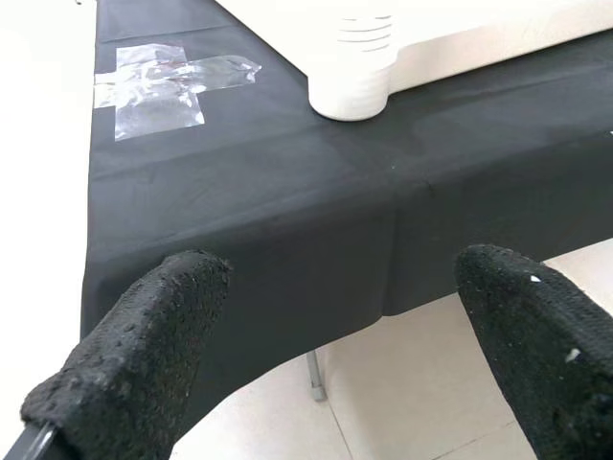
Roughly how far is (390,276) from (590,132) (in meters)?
0.18

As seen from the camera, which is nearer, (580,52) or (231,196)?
(231,196)

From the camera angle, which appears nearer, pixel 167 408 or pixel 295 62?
pixel 167 408

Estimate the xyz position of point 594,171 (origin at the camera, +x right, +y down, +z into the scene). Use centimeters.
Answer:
(21.0, -4.3, 28.3)

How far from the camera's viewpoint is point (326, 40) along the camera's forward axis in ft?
0.88

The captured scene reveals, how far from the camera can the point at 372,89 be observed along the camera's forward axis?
0.27 meters

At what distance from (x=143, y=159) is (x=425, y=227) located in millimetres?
195

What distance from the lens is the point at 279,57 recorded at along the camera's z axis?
361mm

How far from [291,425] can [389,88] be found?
779mm

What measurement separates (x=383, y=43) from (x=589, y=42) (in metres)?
0.24

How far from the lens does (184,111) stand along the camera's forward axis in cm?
30.5

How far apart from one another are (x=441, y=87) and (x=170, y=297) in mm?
298

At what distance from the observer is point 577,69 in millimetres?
336

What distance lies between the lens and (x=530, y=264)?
81 millimetres

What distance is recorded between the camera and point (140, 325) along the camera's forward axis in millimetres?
64

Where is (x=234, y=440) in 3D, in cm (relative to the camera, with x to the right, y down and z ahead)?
(-15.8, 45.2, 83.1)

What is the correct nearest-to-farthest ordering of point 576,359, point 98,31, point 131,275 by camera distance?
point 576,359 → point 131,275 → point 98,31

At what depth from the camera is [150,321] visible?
0.215 feet

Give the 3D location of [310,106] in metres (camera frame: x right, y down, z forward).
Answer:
(0.002, -0.092, 0.294)

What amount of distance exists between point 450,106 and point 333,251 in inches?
5.78

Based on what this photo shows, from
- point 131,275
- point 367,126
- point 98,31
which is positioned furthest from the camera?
point 98,31

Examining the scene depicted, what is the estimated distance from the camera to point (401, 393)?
0.90 metres

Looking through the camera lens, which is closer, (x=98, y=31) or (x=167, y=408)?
(x=167, y=408)
